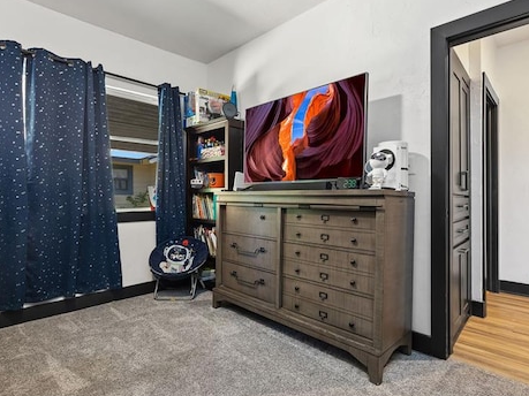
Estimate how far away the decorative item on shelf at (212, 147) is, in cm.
347.1
